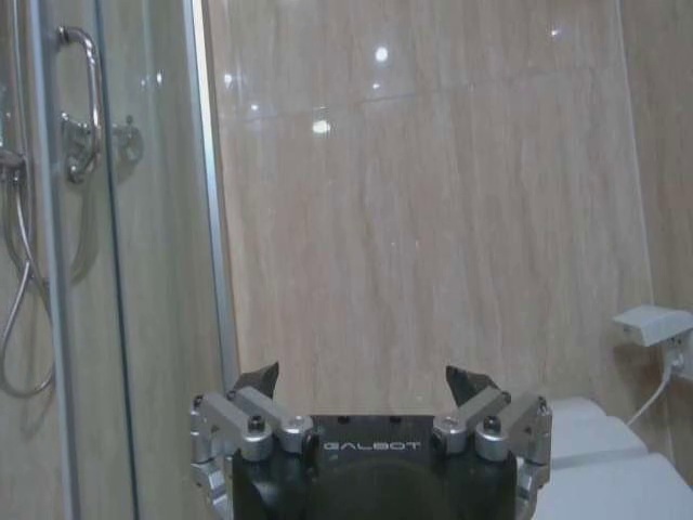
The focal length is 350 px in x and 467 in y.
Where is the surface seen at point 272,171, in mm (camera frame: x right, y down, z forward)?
(-190, -179, 890)

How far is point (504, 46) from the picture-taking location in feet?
2.957

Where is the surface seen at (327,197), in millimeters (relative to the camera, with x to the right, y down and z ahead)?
(-49, -128, 882)

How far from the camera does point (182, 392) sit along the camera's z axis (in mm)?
612

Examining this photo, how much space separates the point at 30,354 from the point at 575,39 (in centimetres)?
144.0

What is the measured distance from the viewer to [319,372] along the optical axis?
0.829 meters

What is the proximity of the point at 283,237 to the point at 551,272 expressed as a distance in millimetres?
668

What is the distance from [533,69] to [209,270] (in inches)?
34.89

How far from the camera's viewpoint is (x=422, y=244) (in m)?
0.868

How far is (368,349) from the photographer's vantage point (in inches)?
32.79

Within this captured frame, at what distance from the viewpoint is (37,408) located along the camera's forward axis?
786mm

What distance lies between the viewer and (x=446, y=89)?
896 mm

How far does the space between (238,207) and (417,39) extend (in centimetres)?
56.4

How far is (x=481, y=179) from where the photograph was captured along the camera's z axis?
0.883 meters

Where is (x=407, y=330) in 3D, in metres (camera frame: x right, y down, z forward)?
(0.146, 0.118, 0.842)

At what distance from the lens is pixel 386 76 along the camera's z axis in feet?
2.952

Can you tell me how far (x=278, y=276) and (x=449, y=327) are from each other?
0.427 m

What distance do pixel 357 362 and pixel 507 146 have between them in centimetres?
55.7
